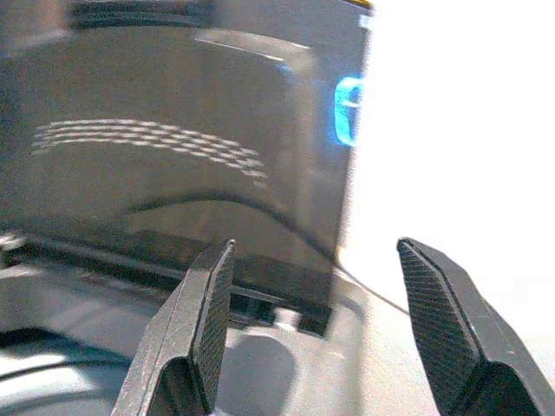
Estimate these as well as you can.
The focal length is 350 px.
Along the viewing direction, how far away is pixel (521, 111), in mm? roughly 357 millimetres
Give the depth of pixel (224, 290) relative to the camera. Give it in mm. roughly 94 millimetres
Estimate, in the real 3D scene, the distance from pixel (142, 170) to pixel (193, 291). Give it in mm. roughly 292 millimetres
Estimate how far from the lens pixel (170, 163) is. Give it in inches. roughly 13.1 inches
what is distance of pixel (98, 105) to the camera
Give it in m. roughly 0.348 metres
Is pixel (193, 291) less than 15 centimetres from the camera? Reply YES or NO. YES
